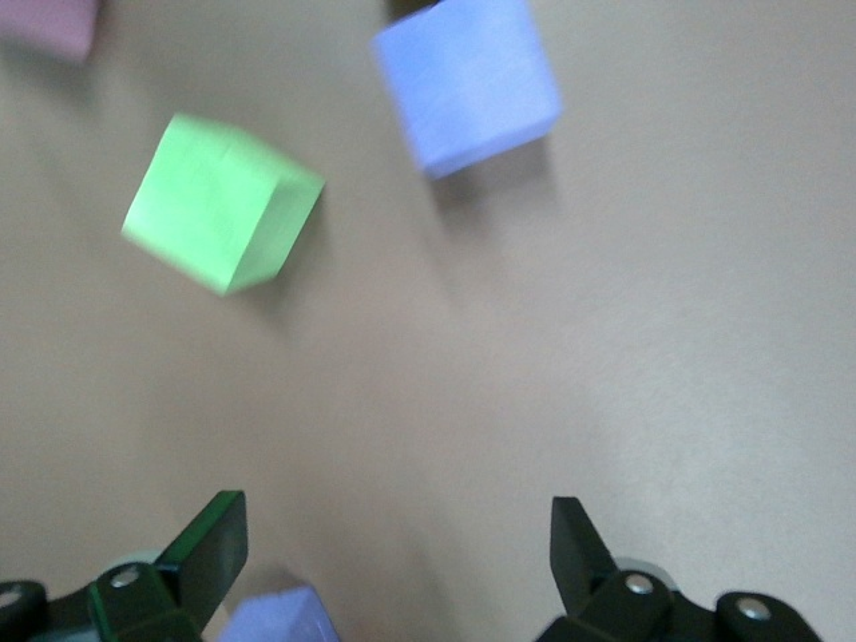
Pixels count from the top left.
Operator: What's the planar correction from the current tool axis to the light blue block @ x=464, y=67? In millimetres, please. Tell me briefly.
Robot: Shift 24 millimetres right and 164 millimetres up.
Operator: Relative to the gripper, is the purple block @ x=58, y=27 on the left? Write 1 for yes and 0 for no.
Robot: 1
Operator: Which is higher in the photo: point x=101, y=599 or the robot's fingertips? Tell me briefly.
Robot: The robot's fingertips are higher in the photo.
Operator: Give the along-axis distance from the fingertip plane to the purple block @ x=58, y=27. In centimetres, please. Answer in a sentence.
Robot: Along where the gripper points, the separation between its tips and the purple block @ x=58, y=27 is 12.7 centimetres.
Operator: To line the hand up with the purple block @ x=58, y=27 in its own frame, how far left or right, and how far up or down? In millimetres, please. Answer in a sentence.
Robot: It's 188 millimetres left and 210 millimetres up in the gripper's frame.
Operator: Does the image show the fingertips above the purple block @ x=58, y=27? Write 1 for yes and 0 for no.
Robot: 0.
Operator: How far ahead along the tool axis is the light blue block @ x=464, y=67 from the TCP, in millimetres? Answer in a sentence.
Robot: The approach-axis offset between the TCP and the light blue block @ x=464, y=67 is 62 millimetres.
